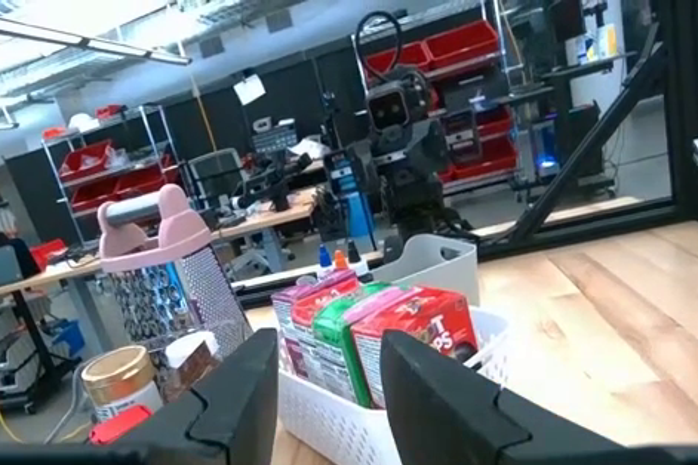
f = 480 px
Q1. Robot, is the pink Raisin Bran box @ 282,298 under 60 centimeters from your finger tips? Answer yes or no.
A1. Yes.

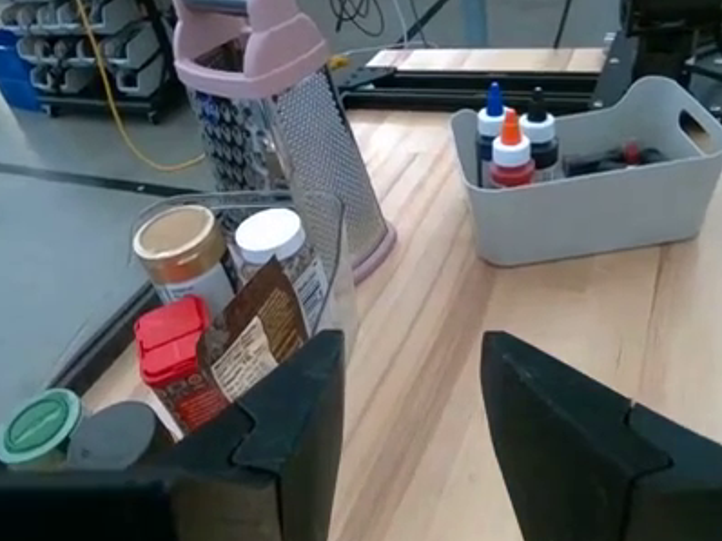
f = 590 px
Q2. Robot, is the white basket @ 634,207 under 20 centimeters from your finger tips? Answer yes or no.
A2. No.

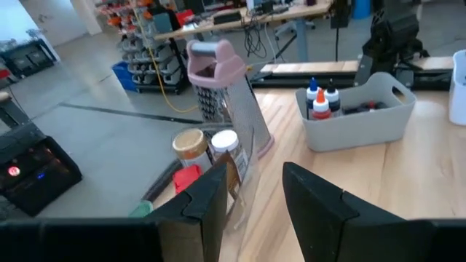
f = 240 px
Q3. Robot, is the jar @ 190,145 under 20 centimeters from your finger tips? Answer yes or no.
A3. No.

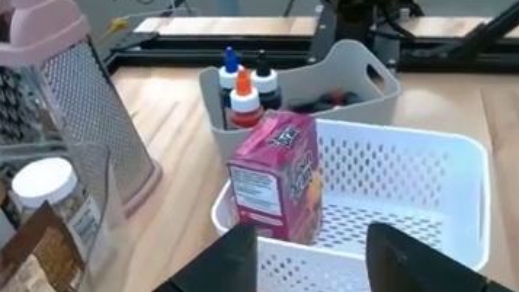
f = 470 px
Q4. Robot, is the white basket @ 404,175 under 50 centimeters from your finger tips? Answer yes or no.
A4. Yes.

